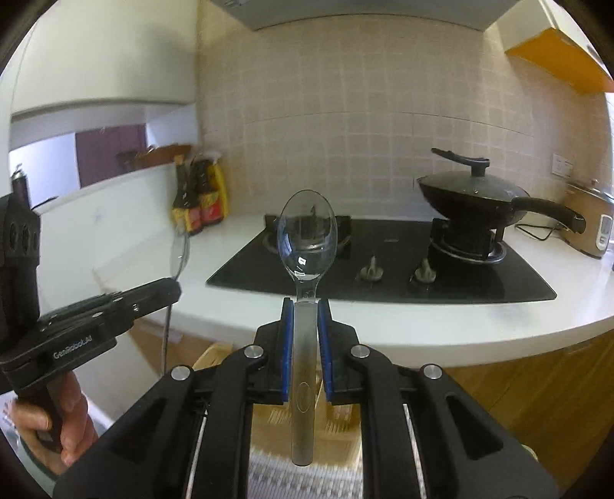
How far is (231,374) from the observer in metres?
0.066

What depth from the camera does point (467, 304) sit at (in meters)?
0.312

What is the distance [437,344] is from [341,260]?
26.8cm

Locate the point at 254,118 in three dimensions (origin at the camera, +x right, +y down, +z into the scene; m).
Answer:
(-0.190, -0.481, 0.755)

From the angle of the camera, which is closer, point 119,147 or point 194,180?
point 194,180

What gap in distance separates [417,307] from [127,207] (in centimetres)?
75.5

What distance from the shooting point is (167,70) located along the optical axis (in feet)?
1.803

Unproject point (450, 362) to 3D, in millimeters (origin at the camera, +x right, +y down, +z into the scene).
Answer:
(206, 161, 261)

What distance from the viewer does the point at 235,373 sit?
0.066 metres

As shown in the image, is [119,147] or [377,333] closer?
[377,333]

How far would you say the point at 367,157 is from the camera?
72.6 centimetres

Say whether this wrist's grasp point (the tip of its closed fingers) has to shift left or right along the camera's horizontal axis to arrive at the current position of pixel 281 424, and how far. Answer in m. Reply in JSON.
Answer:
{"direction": "left", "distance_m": 0.021}

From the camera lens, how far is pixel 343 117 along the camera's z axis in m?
0.688

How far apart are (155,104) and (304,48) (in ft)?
1.856

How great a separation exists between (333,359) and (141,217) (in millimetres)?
746

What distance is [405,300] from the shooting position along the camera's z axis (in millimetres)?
342

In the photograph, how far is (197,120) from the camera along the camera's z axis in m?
0.780

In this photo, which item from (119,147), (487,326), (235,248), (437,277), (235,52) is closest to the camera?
(487,326)

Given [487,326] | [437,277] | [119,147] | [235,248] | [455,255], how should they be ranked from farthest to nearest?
[119,147]
[235,248]
[455,255]
[437,277]
[487,326]

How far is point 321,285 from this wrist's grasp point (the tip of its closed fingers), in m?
0.278

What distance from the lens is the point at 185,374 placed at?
6.2 centimetres

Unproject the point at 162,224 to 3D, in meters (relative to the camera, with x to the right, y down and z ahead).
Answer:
(-0.484, -0.084, 0.688)

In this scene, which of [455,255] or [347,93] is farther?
[347,93]

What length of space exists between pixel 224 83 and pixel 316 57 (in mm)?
367

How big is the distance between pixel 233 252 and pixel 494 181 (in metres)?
0.658

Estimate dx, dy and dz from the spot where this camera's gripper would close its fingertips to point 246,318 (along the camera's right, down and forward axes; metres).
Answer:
(-0.090, 0.068, 0.210)

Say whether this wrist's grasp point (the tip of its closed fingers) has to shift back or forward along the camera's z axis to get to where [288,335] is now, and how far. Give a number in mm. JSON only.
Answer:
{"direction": "back", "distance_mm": 42}
